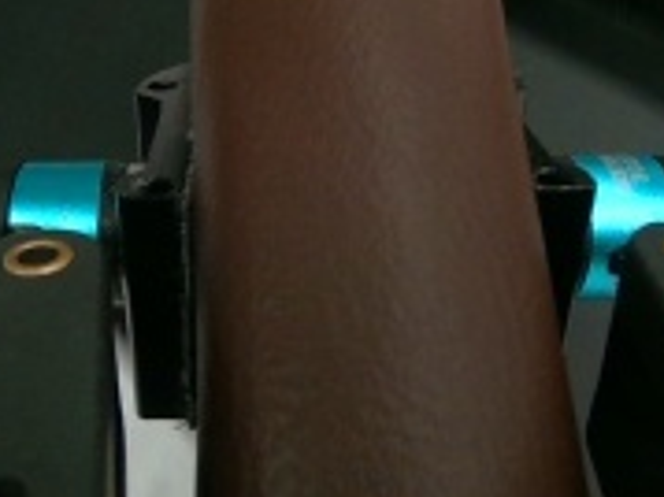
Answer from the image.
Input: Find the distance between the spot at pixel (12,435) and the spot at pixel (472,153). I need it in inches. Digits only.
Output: 1.9
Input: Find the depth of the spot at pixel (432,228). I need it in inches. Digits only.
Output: 2.9
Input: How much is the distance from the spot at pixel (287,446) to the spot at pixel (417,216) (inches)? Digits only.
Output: 0.9
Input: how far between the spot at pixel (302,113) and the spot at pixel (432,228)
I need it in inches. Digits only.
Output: 0.6
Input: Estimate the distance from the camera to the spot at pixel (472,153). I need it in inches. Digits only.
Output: 3.0
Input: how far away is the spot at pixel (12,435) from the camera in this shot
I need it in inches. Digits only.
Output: 2.2
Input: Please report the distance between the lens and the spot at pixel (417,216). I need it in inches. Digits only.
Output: 2.9
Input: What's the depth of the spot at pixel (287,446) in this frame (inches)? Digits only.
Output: 2.7
